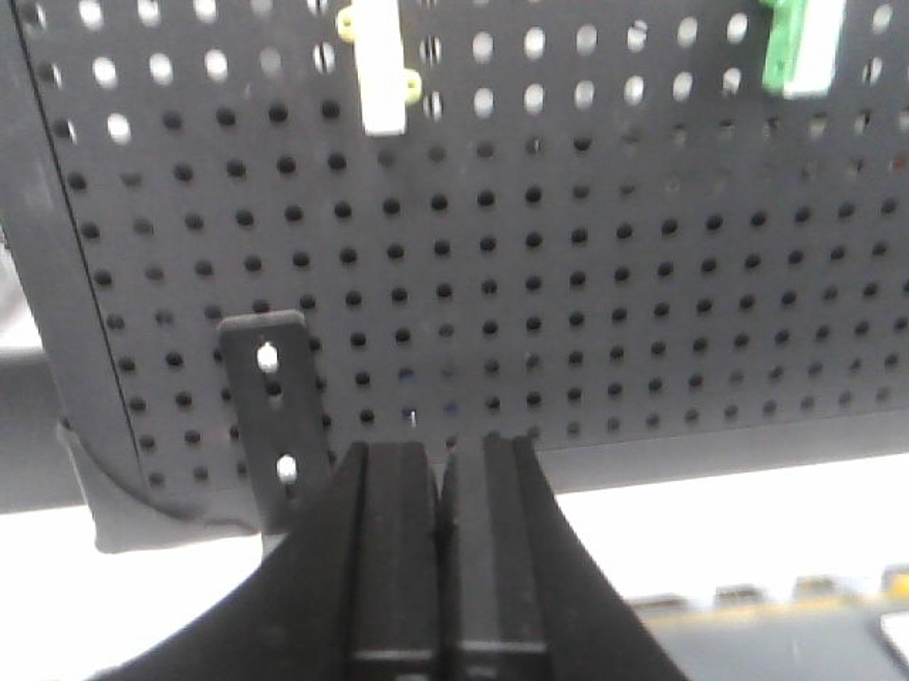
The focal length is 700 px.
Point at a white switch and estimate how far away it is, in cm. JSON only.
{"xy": [381, 73], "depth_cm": 19.8}
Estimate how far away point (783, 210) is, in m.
0.25
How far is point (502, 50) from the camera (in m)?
0.21
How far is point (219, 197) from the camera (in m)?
0.22
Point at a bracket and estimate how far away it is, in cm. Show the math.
Location: (277, 412)
Edges: (241, 437), (323, 420)
Apparent span = √((323 - 241)² + (437 - 420)²) = 84 px
Real span ≈ 3.0 cm
Distance = focal length × real span / apparent span = 700 × 3.0 / 84 = 25.0 cm
